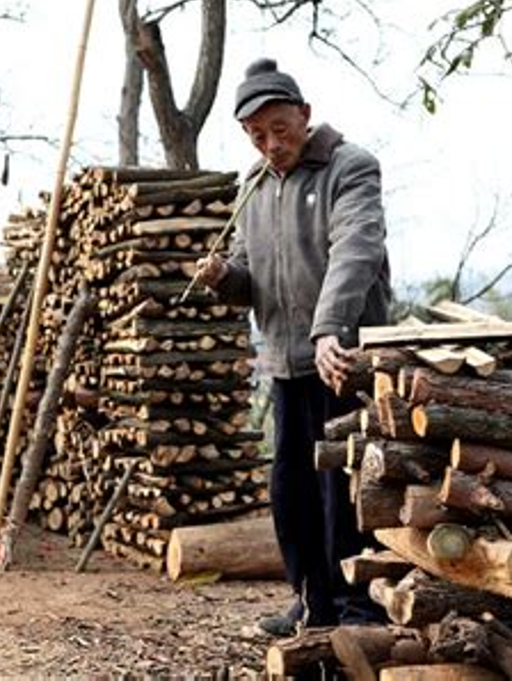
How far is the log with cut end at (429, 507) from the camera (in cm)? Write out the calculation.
Edges: (400, 512), (468, 516)
Physical span ≈ 21.3 cm
Apparent span = √((468 − 400)² + (516 − 512)²) = 68 px
Focal length ≈ 1260 px
Distance from the camera = focal length × physical span / apparent span = 1260 × 21.3 / 68 = 394.7 cm
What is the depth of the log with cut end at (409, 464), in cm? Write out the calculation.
Edges: (362, 459), (446, 466)
Physical span ≈ 26.8 cm
Apparent span = √((446 − 362)² + (466 − 459)²) = 84 px
Distance from the camera = focal length × physical span / apparent span = 1260 × 26.8 / 84 = 402.0 cm
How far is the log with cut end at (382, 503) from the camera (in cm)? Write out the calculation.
Edges: (353, 502), (404, 502)
Physical span ≈ 16.6 cm
Apparent span = 404 − 353 = 51 px
Distance from the camera = focal length × physical span / apparent span = 1260 × 16.6 / 51 = 410.1 cm
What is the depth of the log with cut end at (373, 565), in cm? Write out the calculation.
Edges: (343, 576), (414, 566)
Physical span ≈ 24.8 cm
Apparent span = √((414 − 343)² + (576 − 566)²) = 72 px
Distance from the camera = focal length × physical span / apparent span = 1260 × 24.8 / 72 = 434.0 cm
